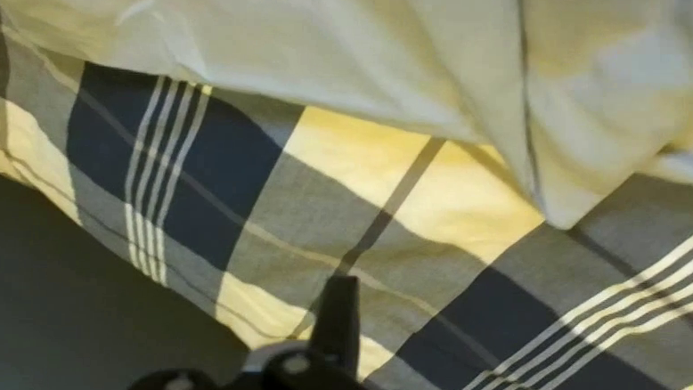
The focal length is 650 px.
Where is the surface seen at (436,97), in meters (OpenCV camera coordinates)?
(0.049, -0.052, 0.353)

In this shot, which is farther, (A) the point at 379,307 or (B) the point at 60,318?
(B) the point at 60,318

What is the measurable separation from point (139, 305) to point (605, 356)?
89.9 cm

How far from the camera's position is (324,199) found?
454 millimetres

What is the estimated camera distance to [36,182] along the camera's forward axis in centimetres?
66.5

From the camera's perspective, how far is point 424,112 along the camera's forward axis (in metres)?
0.361

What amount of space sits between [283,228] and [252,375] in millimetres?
365

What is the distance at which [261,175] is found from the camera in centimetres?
46.2

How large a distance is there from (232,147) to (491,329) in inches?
9.05

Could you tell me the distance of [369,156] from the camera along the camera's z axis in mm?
418

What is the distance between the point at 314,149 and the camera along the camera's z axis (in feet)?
1.415

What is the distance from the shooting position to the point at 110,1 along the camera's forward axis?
16.48 inches

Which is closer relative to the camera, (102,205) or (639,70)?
(639,70)

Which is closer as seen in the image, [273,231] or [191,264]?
[273,231]

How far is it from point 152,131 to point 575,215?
0.305 meters

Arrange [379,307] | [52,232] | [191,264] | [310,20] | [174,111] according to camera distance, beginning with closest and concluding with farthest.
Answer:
[310,20], [174,111], [379,307], [191,264], [52,232]

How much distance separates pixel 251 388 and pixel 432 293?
379 millimetres

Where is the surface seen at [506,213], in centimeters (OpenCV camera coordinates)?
(9.8, 1.1, 39.4)

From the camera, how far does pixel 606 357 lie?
1.427 ft

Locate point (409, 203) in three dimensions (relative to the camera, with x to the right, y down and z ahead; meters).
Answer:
(0.041, 0.006, 0.426)

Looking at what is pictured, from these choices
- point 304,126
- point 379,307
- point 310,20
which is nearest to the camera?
point 310,20

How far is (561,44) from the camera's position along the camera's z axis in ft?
0.994

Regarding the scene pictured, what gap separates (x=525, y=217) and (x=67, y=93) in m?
0.362
